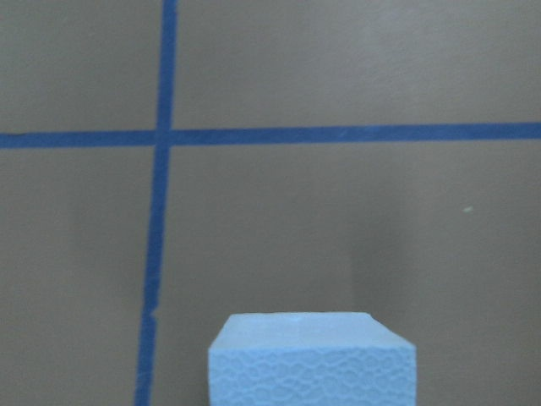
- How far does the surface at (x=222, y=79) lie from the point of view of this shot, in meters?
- 0.26 meters.
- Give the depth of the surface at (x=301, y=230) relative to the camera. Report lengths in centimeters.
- 25 centimeters.
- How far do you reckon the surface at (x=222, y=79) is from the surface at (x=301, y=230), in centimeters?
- 11 centimeters.
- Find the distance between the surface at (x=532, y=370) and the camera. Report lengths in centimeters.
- 23 centimeters.
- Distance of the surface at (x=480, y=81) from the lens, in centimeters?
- 25 centimeters.
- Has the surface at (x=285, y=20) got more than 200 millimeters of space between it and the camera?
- Yes.
